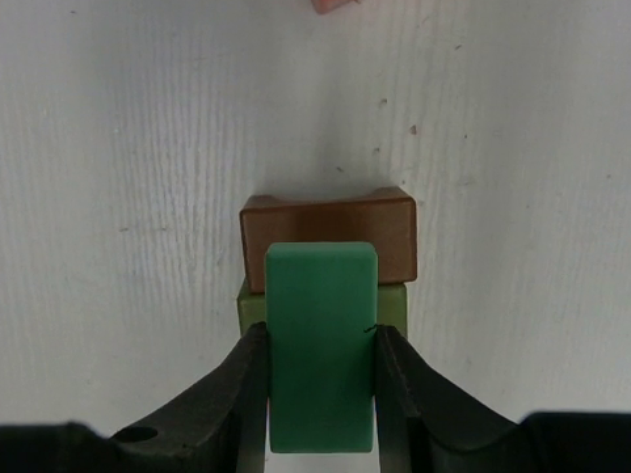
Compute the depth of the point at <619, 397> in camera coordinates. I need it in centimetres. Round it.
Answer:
approx. 22 cm
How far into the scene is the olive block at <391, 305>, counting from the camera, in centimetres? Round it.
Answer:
approx. 18 cm
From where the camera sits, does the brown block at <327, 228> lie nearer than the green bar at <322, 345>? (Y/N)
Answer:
N
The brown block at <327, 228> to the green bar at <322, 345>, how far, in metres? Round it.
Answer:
approx. 0.05 m
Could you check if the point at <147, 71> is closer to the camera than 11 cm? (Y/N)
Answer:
N
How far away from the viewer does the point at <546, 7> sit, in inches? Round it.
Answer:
approx. 7 in
